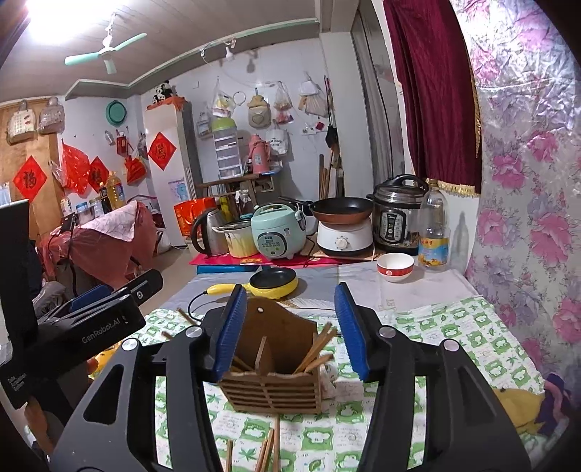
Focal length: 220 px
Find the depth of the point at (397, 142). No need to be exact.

197 centimetres from the camera.

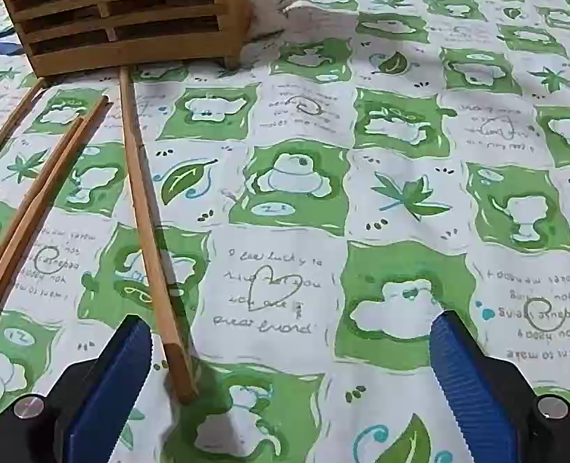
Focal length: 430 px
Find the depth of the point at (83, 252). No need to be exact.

16 centimetres from the camera.

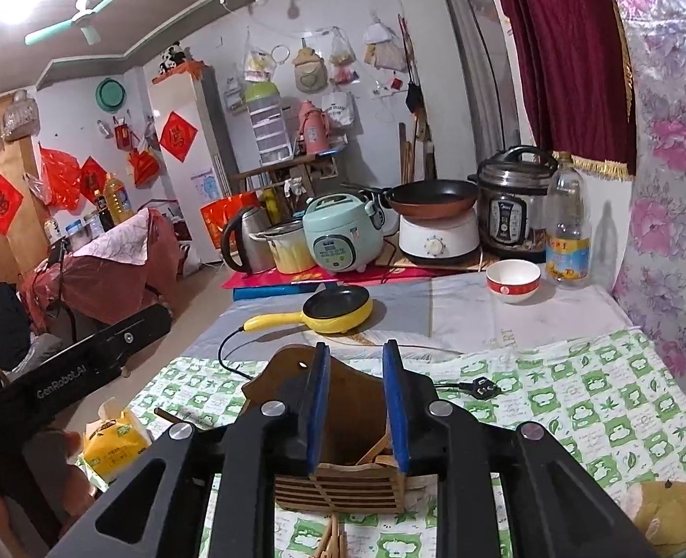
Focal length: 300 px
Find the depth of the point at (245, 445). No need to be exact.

7 centimetres from the camera.

